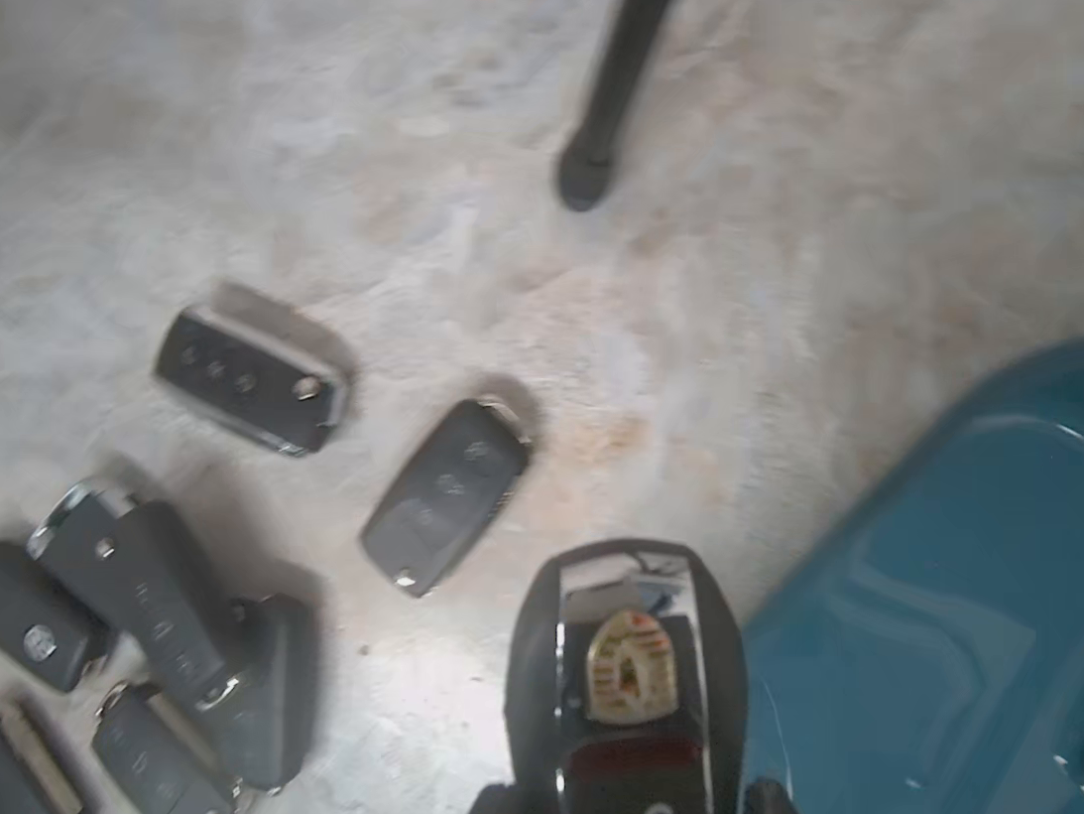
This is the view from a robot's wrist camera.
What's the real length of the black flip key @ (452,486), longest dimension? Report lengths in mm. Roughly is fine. 68 mm
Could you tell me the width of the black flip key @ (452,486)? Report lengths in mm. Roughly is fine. 34 mm
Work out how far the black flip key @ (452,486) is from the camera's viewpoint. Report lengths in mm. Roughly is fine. 227 mm
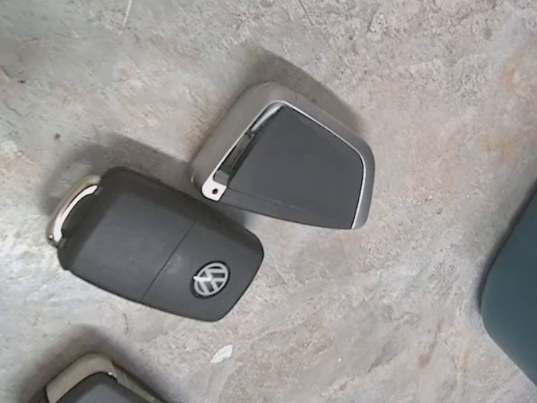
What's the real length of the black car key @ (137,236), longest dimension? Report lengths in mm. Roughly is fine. 64 mm
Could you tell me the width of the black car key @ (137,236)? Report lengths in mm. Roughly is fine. 34 mm
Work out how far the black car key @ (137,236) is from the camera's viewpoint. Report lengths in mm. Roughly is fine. 155 mm
